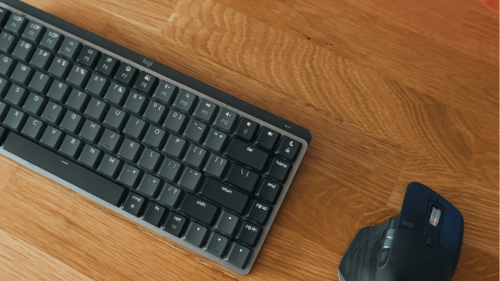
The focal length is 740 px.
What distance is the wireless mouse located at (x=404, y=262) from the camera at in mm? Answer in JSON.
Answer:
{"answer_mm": 610}
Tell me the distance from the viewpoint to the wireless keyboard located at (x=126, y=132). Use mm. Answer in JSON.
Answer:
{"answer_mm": 664}
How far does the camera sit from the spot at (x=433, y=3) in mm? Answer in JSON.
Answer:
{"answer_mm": 713}
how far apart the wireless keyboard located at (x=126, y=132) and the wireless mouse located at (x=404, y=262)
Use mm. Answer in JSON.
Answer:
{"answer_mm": 264}
